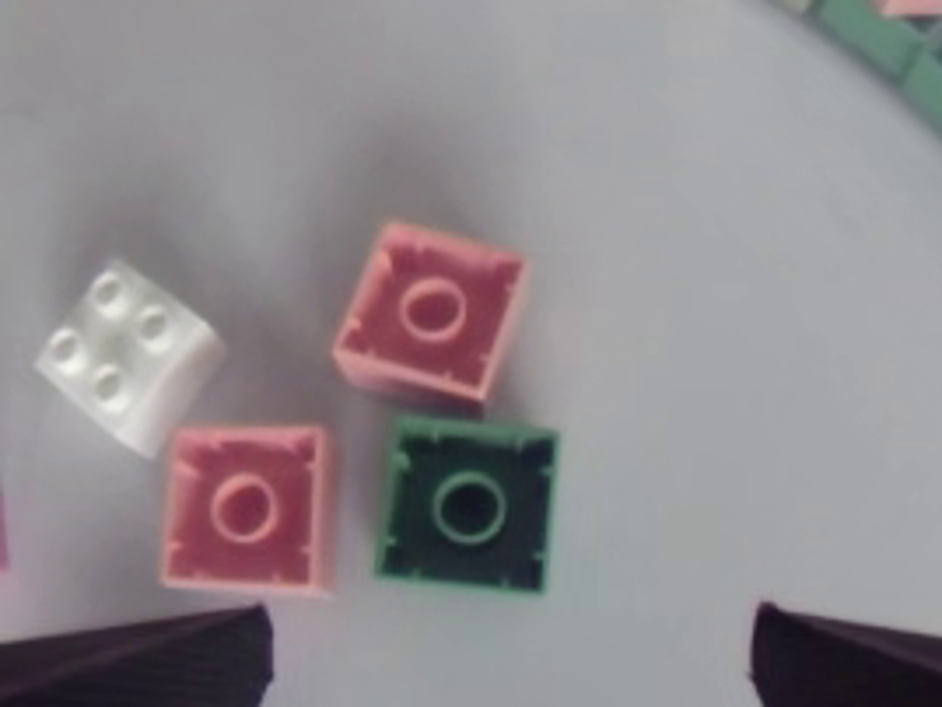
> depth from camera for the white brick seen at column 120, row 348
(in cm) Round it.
That's 16 cm.
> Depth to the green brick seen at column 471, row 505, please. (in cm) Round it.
Maybe 15 cm.
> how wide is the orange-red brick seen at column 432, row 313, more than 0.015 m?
yes
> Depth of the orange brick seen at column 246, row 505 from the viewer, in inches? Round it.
6 in from the camera.
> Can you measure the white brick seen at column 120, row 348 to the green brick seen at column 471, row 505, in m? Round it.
About 0.08 m, straight-line.
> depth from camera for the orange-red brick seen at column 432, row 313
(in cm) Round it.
Maybe 16 cm.
